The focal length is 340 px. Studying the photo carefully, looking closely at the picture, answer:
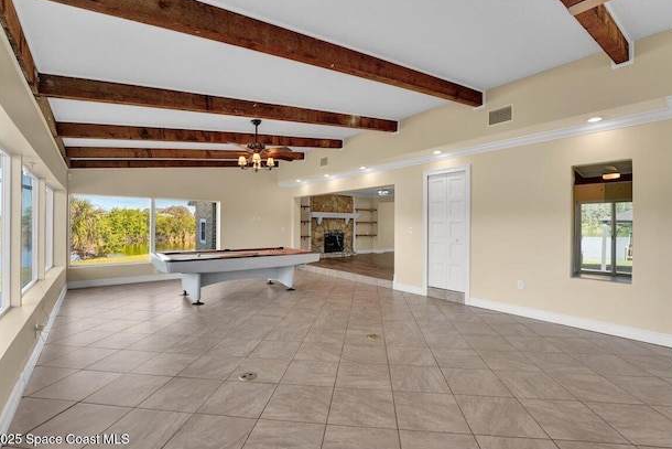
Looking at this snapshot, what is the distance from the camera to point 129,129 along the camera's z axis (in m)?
5.14

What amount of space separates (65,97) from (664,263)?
6.44 m

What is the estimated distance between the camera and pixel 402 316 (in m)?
4.71

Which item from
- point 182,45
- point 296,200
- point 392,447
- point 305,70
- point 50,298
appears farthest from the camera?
point 296,200

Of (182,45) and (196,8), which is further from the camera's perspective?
(182,45)

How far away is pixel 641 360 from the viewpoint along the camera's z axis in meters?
3.20

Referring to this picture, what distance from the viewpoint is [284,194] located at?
969 cm

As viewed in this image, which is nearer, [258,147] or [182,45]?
[182,45]

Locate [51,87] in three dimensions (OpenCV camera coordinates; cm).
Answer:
(-287, -138, 335)

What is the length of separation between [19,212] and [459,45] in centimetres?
453

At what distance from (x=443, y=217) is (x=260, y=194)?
5.30 m

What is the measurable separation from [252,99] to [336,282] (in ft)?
14.1

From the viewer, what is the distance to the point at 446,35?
9.91ft

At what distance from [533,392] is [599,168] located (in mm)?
3041

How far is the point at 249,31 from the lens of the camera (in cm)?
265

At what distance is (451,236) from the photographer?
5614 mm

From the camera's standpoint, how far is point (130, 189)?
23.7 feet

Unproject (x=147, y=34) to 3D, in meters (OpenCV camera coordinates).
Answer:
(-1.58, -1.58, 2.78)

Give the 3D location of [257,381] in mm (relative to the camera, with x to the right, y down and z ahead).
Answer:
(-652, 1293, 2763)

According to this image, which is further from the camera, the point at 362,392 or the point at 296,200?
the point at 296,200

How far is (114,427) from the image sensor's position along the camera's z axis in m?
2.13

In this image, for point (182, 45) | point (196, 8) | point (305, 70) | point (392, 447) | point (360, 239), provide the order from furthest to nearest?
point (360, 239) > point (305, 70) > point (182, 45) > point (196, 8) > point (392, 447)

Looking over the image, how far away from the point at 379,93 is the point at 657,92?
278cm
